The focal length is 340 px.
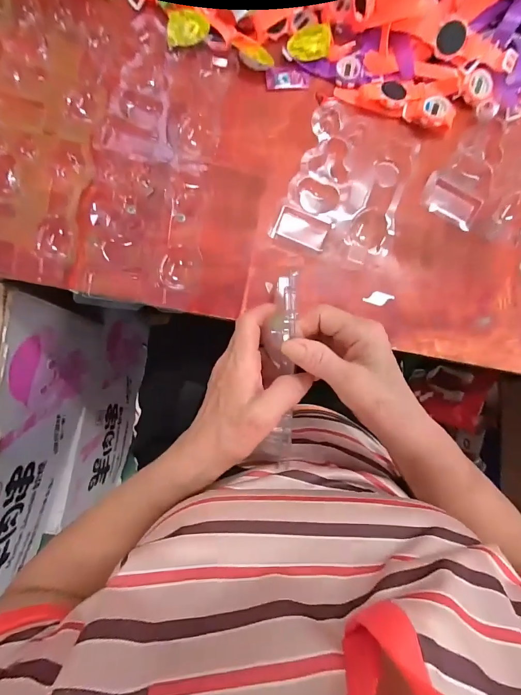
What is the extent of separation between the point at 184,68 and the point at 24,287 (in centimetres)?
36.8

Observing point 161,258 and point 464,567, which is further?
point 161,258

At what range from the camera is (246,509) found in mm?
243

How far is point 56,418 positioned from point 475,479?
2.097 ft

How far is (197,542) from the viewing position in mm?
201

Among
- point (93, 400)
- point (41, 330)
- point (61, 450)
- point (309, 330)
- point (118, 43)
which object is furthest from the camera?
point (93, 400)

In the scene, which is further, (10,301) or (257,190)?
(10,301)

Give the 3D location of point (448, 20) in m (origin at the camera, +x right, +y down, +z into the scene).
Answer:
(0.218, -0.379, 0.397)

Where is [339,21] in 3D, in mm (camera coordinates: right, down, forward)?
(99, -406, 426)

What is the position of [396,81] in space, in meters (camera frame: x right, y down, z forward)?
(0.165, -0.324, 0.416)

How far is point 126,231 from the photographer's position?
39.4 cm

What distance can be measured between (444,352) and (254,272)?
0.787 ft

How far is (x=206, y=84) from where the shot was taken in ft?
1.353

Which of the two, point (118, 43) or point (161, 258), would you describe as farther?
point (118, 43)

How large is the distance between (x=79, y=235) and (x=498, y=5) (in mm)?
563

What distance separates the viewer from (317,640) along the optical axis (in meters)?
0.155

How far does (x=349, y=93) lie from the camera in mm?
422

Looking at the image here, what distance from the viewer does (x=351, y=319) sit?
24.7cm

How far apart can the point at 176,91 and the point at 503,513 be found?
1.818 feet

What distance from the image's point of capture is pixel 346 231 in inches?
15.58

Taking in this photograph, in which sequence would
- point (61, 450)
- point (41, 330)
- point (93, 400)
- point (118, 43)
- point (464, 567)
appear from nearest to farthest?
point (464, 567) < point (118, 43) < point (41, 330) < point (61, 450) < point (93, 400)

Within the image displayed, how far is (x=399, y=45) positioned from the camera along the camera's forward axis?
16.45 inches

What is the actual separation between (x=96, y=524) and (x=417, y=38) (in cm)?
62.0
